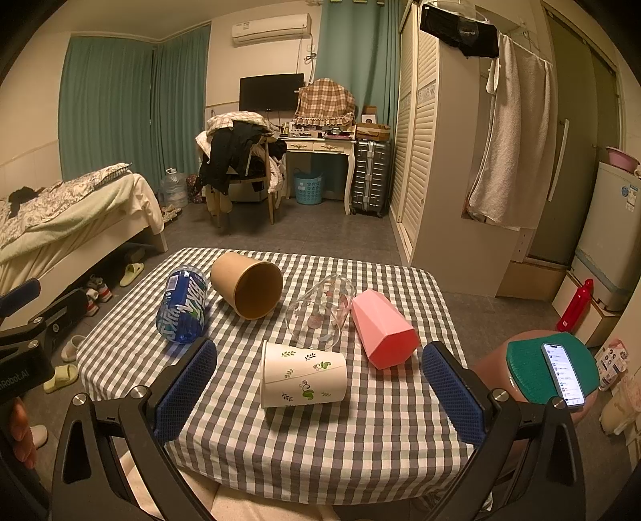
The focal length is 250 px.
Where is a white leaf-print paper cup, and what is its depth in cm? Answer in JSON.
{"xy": [302, 374], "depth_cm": 21.1}
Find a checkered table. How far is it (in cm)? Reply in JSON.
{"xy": [360, 441], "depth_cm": 20.1}
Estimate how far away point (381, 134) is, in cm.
196.6
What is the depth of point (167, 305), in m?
0.268
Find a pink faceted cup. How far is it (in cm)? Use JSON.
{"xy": [382, 330], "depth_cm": 26.1}
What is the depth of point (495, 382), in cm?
33.8
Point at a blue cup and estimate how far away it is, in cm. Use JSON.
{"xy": [182, 306], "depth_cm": 27.2}
